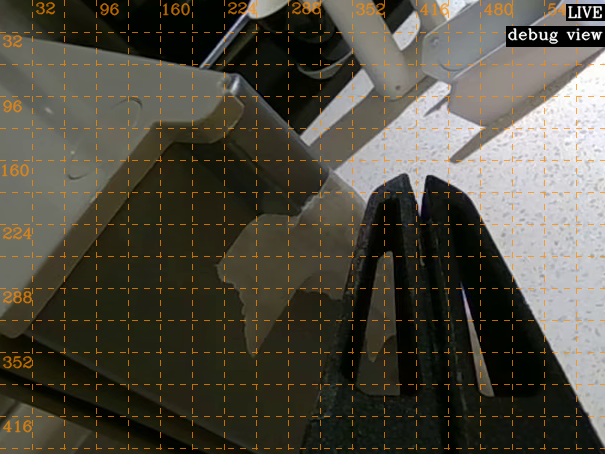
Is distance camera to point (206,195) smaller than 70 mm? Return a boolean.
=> false
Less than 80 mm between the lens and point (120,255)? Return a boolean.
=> false
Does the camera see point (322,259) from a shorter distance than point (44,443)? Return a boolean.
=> true
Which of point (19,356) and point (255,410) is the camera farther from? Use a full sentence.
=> Of point (19,356) and point (255,410), the one farther from the camera is point (255,410).
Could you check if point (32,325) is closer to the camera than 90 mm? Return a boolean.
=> false
